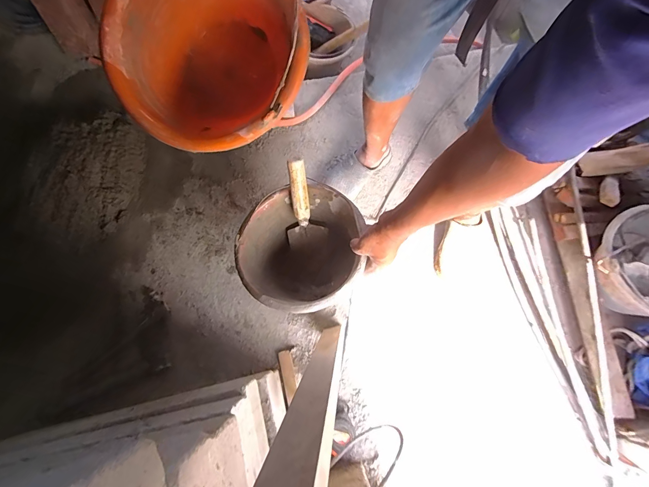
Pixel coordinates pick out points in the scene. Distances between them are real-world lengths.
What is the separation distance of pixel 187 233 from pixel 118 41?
561mm

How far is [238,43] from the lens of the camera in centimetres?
54.9

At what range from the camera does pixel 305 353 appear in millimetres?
818

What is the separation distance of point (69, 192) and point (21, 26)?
722mm

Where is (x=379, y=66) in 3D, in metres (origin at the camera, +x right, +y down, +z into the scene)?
(0.093, -0.307, 0.574)

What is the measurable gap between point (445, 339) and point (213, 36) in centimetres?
98.3

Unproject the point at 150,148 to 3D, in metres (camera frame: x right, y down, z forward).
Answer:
(-0.517, -0.282, 0.958)

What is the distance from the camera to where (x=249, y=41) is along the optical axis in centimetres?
54.8

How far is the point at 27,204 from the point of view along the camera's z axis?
0.781 m

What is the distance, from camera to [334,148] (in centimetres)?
97.6

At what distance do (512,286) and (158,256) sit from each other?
3.026 feet

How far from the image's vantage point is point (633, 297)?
0.709m

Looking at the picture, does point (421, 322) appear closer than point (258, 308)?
No

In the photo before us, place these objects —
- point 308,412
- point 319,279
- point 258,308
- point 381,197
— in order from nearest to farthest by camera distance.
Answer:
point 308,412
point 319,279
point 258,308
point 381,197

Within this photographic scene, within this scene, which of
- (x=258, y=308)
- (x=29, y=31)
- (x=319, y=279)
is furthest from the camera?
(x=29, y=31)

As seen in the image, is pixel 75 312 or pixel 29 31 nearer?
pixel 75 312

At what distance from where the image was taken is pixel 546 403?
858 millimetres

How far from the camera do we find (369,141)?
0.816 meters

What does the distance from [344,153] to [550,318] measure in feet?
2.182

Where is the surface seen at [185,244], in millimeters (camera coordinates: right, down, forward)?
(-381, 2, 893)

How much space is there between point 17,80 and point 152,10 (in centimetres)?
114.9

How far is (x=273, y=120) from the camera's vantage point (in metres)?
0.422

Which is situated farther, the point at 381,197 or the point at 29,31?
the point at 29,31
